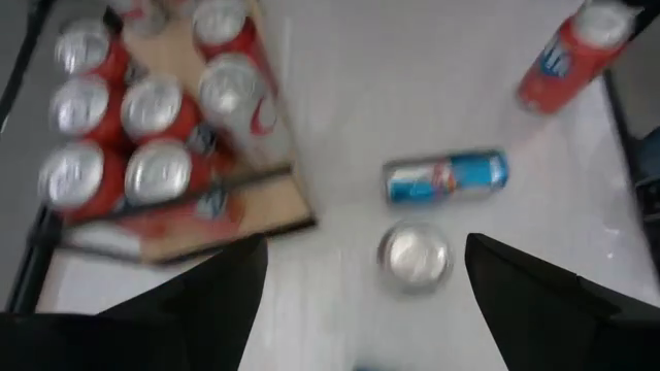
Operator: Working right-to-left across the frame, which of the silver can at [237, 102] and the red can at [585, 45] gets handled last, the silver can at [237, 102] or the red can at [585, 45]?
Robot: The silver can
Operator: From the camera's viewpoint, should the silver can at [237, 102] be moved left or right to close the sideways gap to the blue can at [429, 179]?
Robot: Right
